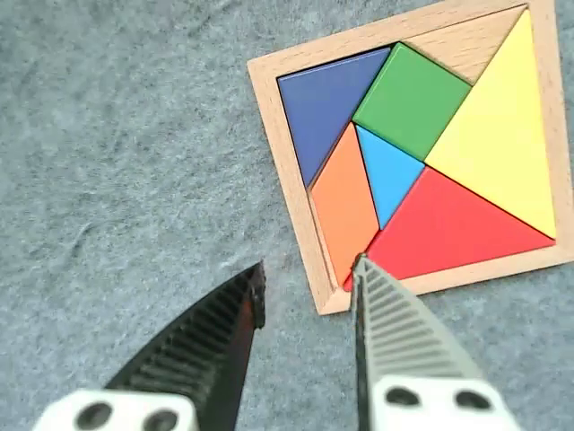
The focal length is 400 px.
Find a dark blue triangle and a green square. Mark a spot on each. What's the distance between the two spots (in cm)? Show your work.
Dark blue triangle: pixel (321, 96), depth ≈ 17.0 cm
Green square: pixel (413, 98), depth ≈ 16.7 cm
Difference across the image ≈ 3.8 cm
Depth difference = 17.0 - 16.7 = 0.3 cm
Straight-line distance = √(difference across the image² + depth difference²) = √(3.8² + 0.3²) = 3.8 cm
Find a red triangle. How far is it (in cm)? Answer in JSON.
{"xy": [443, 228], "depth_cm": 18.0}
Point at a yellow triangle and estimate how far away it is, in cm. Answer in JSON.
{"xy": [491, 147], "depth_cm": 17.0}
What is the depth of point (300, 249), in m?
0.189
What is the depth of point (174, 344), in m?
0.093
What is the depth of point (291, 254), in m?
0.197
